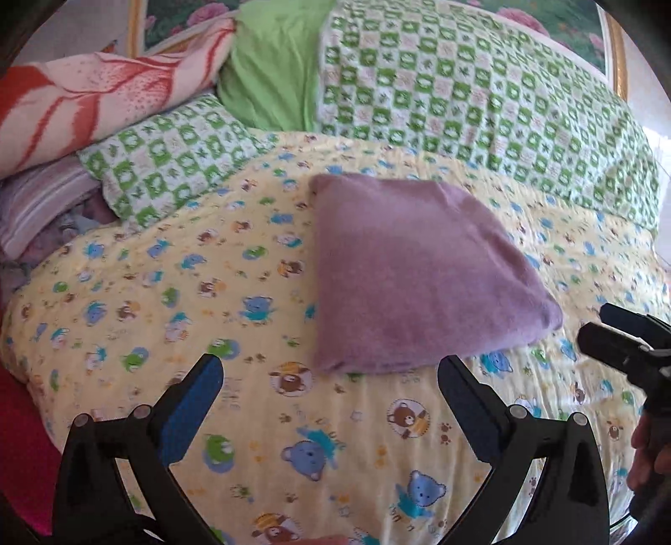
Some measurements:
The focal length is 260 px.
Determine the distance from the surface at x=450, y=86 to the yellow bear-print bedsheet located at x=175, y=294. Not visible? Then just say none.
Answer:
Around 62.0 centimetres.
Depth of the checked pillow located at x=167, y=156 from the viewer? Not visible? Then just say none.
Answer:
Around 34.5 centimetres.
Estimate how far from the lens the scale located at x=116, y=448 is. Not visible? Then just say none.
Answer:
none
